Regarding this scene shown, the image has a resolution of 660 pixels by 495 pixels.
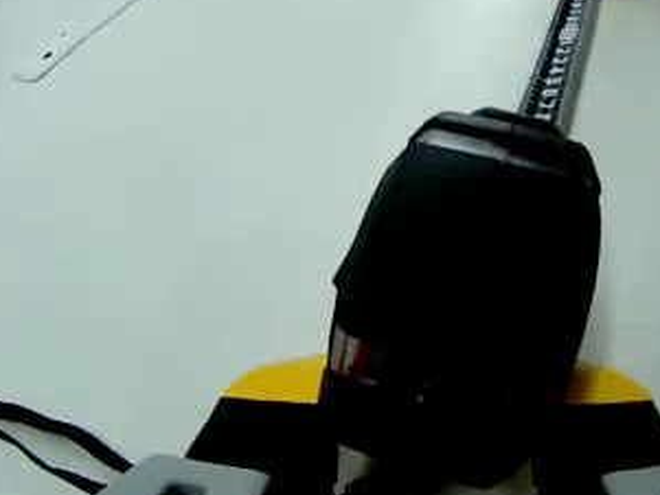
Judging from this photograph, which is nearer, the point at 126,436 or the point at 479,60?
the point at 126,436

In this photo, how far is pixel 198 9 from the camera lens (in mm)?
316

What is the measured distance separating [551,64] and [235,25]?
0.208 metres

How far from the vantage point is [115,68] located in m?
0.284

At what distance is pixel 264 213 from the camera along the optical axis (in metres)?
0.186

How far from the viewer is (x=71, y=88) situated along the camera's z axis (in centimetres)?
28.1

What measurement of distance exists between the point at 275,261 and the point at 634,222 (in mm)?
138

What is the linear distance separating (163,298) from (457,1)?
0.827 ft

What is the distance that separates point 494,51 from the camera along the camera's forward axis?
225 mm

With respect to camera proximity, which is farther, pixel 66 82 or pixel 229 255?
pixel 66 82

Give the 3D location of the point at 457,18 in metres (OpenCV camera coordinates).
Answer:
(0.074, -0.141, 0.251)

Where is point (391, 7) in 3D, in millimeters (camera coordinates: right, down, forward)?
(35, -155, 270)

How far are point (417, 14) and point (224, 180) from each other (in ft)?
0.543

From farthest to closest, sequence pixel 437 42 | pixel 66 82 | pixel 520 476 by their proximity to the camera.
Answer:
pixel 66 82, pixel 437 42, pixel 520 476

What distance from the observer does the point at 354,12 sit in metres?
0.273

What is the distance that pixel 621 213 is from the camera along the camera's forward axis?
6.02 inches

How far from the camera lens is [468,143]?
76mm
